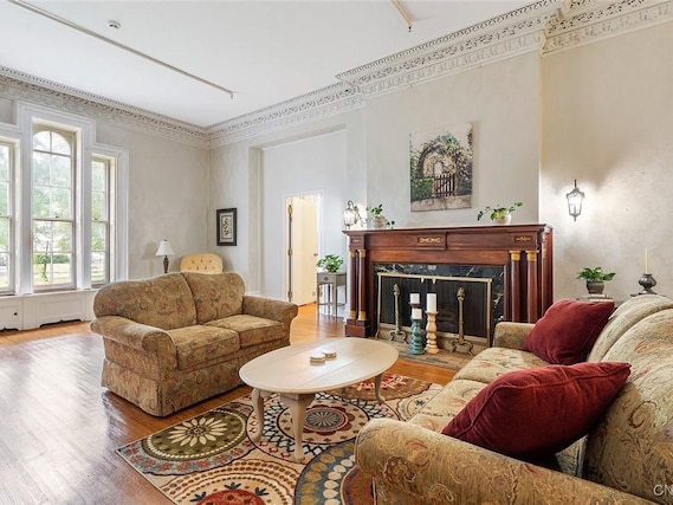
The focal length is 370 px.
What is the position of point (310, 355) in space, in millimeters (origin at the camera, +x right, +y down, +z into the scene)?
(-181, 704, 2544)

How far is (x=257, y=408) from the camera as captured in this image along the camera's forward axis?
220 cm

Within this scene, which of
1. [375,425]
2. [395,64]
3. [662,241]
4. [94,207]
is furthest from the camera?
[94,207]

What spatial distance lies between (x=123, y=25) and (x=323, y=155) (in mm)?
3248

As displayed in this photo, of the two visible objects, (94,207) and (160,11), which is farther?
(94,207)

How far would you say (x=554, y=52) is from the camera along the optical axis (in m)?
4.08

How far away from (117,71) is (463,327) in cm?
544

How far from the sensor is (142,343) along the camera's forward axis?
2.46 m

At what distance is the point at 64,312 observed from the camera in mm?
5481

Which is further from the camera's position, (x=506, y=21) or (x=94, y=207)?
(x=94, y=207)

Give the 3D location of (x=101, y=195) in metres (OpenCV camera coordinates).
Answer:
(-3.99, -0.96, 6.16)

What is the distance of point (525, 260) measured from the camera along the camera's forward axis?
3.75m

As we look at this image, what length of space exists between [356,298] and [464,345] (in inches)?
56.0

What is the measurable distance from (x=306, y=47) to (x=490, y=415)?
4461mm

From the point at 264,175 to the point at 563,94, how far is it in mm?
4967

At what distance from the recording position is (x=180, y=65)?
4.75m

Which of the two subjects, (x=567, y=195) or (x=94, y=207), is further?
(x=94, y=207)

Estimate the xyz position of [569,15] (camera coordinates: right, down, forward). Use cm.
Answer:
(238, -242, 391)

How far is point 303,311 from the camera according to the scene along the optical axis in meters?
6.78

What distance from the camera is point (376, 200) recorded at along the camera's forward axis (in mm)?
5079

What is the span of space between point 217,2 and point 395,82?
92.3 inches

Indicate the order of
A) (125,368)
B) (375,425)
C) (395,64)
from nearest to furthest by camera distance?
(375,425) → (125,368) → (395,64)

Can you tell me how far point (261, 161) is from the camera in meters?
7.25
